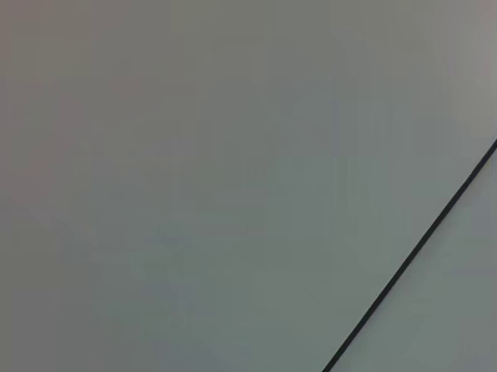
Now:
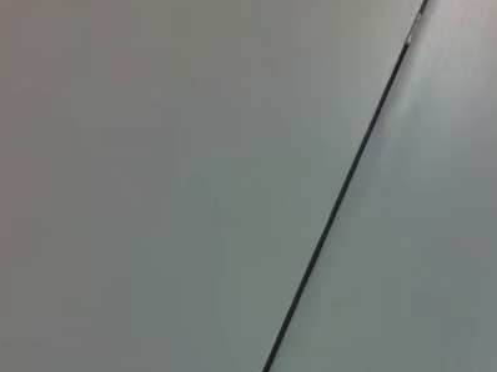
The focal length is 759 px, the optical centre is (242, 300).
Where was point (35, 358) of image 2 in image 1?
[166, 243]
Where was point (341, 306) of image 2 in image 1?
[461, 264]
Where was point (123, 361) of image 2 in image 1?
[244, 265]
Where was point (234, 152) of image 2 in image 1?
[391, 89]
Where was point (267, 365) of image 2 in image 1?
[377, 302]
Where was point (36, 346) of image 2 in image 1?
[169, 231]
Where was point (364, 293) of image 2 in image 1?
[486, 257]
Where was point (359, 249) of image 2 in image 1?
[492, 212]
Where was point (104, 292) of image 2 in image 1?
[240, 197]
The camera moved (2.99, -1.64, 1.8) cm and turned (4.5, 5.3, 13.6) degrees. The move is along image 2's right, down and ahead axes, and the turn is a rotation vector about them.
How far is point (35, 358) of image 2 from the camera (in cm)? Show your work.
Same point in image 1: (166, 243)
Lens distortion: small
Corrected for the turn = (166, 243) rotated by (-4.5, -5.3, -13.6) degrees = (91, 330)
Disparity in x = 91 - 35 = 56 px
Pixels from centre = 91 - 242 = -151 px
Depth = (focal length * move right - pixels from centre * move ahead) / disparity = (759 * 2.99 - (-151) * 1.8) / 56 = (2269.41 - (-271.8)) / 56 = 2541.21 / 56 = 45.4 cm
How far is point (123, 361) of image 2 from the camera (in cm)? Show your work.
Same point in image 1: (244, 265)
Lens distortion: small
Corrected for the turn = (244, 265) rotated by (-4.5, -5.3, -13.6) degrees = (173, 333)
Disparity in x = 173 - 123 = 50 px
Pixels from centre = 173 - 242 = -69 px
Depth = (focal length * move right - pixels from centre * move ahead) / disparity = (759 * 2.99 - (-69) * 1.8) / 50 = (2269.41 - (-124.2)) / 50 = 2393.61 / 50 = 47.9 cm
